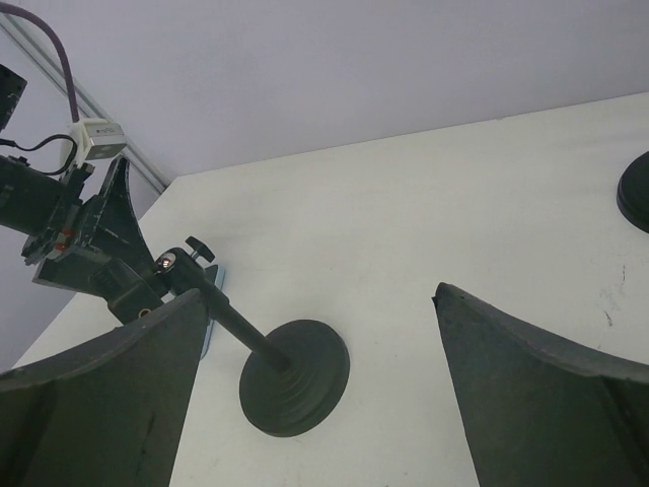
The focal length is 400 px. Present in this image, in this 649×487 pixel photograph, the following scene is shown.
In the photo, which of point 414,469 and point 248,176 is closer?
point 414,469

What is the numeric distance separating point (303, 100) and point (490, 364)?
1.857 ft

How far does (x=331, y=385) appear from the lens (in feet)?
1.104

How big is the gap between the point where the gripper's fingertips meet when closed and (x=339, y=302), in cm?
26.9

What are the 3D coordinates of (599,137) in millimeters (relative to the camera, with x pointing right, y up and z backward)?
(283, 115, -404)

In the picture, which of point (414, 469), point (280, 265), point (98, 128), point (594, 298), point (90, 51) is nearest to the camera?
point (414, 469)

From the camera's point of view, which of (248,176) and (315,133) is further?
(248,176)

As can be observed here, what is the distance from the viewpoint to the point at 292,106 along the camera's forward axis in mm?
618

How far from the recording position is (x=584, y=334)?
0.936 feet

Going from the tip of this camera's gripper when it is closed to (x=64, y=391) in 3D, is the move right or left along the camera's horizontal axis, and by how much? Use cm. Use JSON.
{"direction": "left", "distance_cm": 4.4}

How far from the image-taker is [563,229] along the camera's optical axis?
352 mm

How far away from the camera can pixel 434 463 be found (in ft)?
0.894

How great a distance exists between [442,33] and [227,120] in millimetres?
393

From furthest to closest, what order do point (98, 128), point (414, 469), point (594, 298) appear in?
point (98, 128) → point (594, 298) → point (414, 469)

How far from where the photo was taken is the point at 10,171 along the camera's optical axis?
32.7 cm

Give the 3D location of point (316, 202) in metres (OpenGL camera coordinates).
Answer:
(-0.013, 0.066, -0.564)

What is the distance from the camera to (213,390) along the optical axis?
0.412 m

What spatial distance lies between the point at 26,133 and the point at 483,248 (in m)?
0.817

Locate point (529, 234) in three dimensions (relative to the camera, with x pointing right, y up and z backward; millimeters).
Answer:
(189, 13, -364)

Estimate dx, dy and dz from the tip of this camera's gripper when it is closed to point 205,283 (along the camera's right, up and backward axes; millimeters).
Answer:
(-84, -7, -130)

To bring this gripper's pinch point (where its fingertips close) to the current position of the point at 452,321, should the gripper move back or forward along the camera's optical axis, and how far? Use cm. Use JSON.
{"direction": "back", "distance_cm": 1.8}

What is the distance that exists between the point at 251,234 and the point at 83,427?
1.697 ft

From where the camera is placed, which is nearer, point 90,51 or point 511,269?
point 511,269

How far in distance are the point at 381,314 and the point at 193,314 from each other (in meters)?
0.270

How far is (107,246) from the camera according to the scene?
0.350 m

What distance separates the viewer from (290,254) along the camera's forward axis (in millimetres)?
510

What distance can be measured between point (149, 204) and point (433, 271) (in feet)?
2.495
